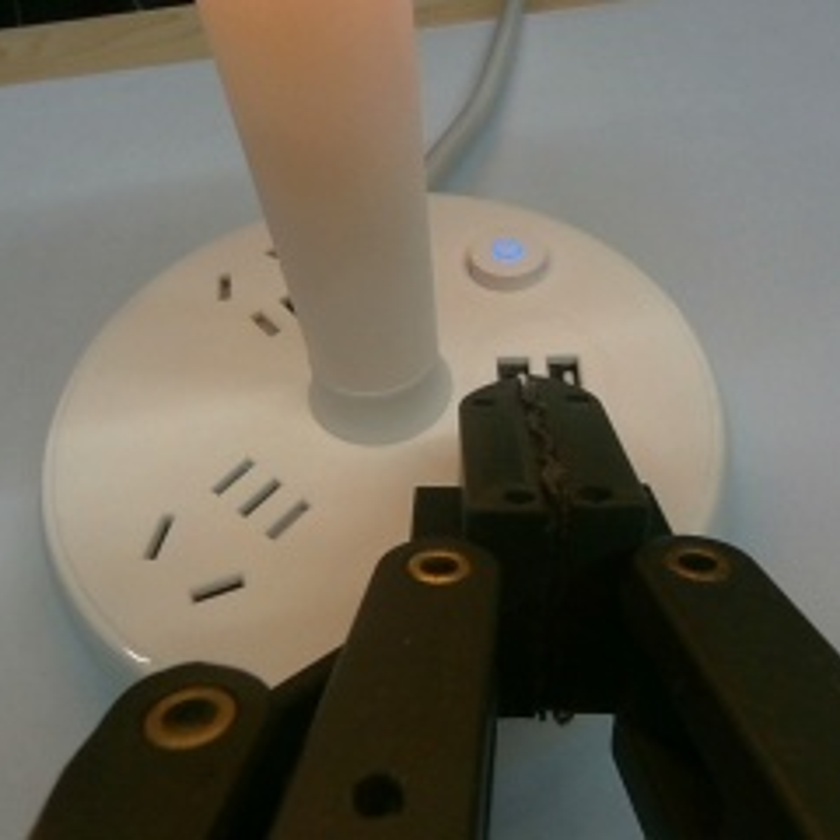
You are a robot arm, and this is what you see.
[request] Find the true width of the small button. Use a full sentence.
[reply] To grasp the small button, the gripper must open about 1.6cm.
